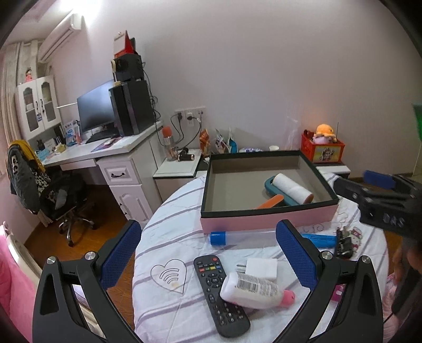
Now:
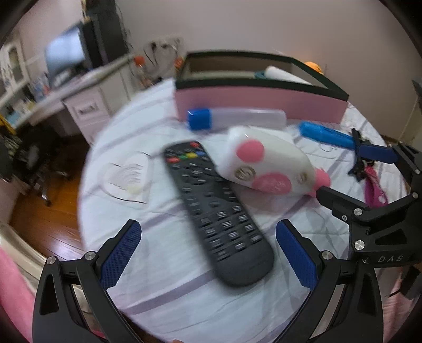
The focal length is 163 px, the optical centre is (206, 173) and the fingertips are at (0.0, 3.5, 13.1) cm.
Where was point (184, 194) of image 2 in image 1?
[207, 292]
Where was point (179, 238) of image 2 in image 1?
[201, 313]
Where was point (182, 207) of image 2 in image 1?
[204, 298]
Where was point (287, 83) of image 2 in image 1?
[283, 208]
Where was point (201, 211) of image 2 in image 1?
[215, 301]
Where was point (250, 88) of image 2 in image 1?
[256, 216]
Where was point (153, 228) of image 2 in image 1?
[187, 307]
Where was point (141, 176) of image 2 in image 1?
[179, 276]
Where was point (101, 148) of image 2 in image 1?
[148, 247]
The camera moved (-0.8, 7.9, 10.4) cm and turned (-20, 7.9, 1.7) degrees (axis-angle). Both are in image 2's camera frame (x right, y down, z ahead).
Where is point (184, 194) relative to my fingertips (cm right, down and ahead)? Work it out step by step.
Same point in image 1: (207, 292)
Lens distortion: too large to triangulate
Depth ≈ 12.3 cm
Right of the camera = (x - centre x) · depth / focal length = (184 - 206) · 12.3 / 163 = -1.7 cm
Down from the camera = (y - centre y) · depth / focal length = (194 - 173) · 12.3 / 163 = 1.6 cm
From the fingertips = (right, down, depth) - fingertips = (-1.7, 1.6, 12.3) - (0.0, 3.5, 13.1) = (-1.7, -1.9, -0.8) cm
Is that point where the fingertips would close? no
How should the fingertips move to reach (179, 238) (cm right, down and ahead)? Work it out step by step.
Same point in image 1: (201, 313)
Lens distortion: too large to triangulate
Depth ≈ 11.4 cm
Right of the camera ≈ -2.1 cm
Down from the camera ≈ 4.9 cm
From the fingertips = (right, down, depth) - fingertips = (-2.1, 4.9, 11.4) - (0.0, 3.5, 13.1) = (-2.1, 1.4, -1.7) cm
Is that point where the fingertips would close? maybe
